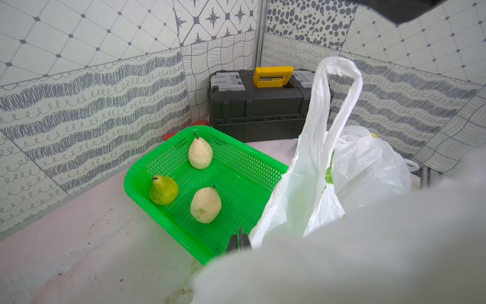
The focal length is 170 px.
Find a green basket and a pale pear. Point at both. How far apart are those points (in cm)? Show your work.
Green basket: at (237, 185), depth ≈ 48.9 cm
Pale pear: at (200, 153), depth ≈ 47.5 cm
Difference in the image plane ≈ 13.1 cm
Depth difference = 48.9 - 47.5 = 1.4 cm
Distance = √(difference in the image plane² + depth difference²) = √(13.1² + 1.4²) = 13.2 cm
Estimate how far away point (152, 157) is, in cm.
42.7
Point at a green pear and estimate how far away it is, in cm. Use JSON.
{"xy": [163, 189], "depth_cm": 39.3}
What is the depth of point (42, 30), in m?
0.305
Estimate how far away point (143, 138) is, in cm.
55.1
